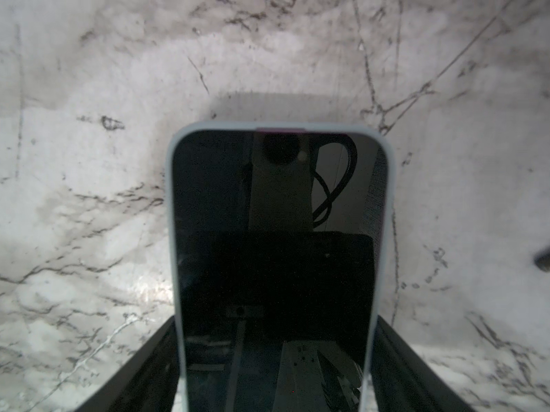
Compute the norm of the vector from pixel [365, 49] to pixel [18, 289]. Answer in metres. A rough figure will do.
0.17 metres

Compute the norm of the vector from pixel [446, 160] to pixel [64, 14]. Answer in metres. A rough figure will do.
0.14 metres

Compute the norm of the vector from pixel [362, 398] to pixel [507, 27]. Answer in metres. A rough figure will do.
0.13 metres

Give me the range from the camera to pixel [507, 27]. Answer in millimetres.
72 millimetres

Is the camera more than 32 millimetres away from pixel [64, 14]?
yes

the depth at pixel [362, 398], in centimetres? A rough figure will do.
9 centimetres

